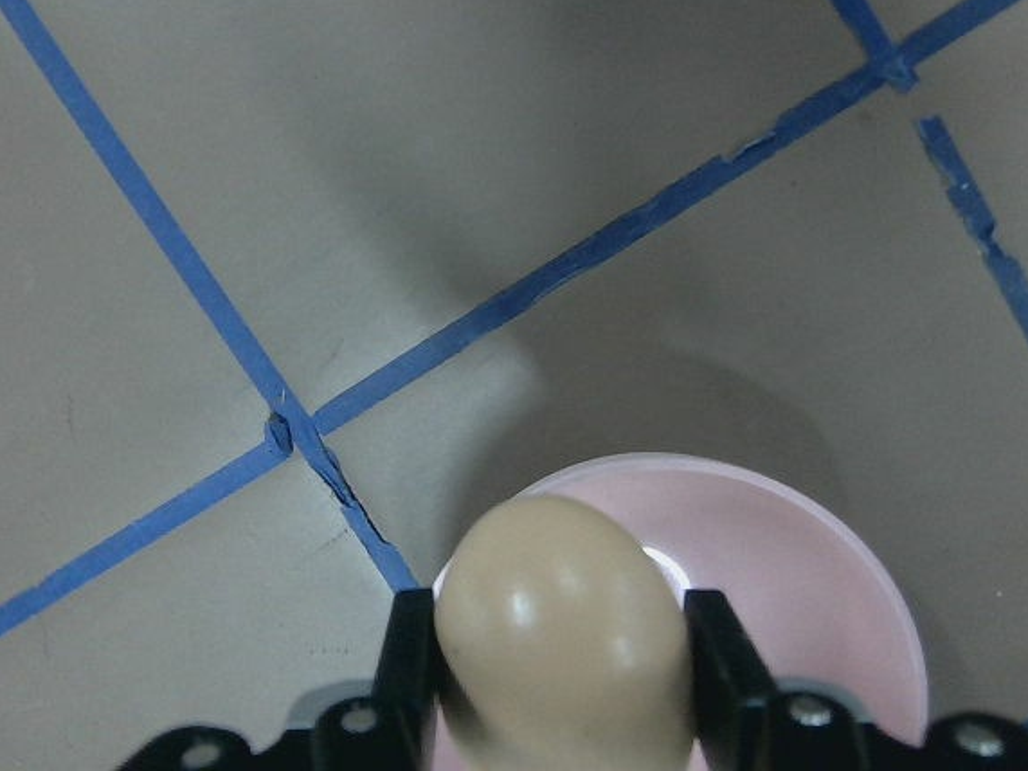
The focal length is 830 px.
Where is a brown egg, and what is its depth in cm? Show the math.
Pixel: (562, 627)
Edges: (438, 634), (686, 634)
Size in the image = 686 - 438 = 248 px
True size: about 4.3 cm
Distance from the camera = focal length * true size / size in the image = 830 * 4.3 / 248 = 14.4 cm
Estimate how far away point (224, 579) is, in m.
0.309
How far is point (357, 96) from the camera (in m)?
0.286
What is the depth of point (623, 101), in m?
0.283
